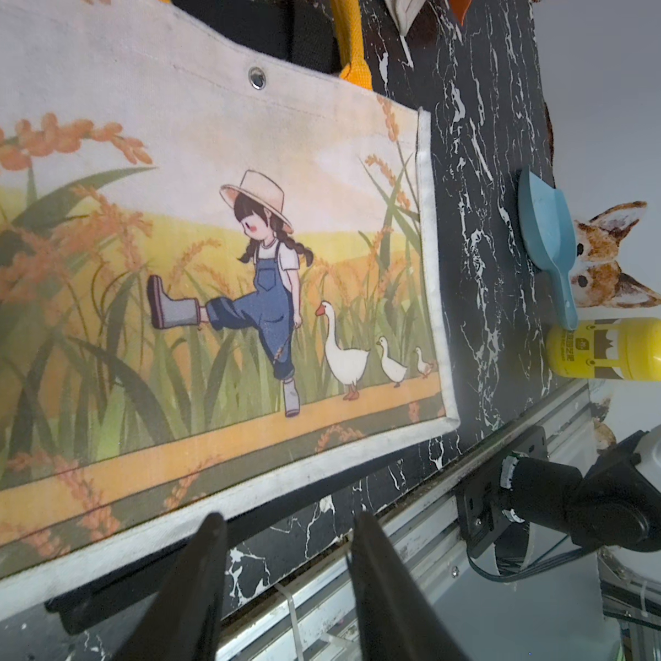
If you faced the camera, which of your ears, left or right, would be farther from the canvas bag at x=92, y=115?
Left.
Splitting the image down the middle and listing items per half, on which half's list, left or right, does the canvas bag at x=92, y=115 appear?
Left.
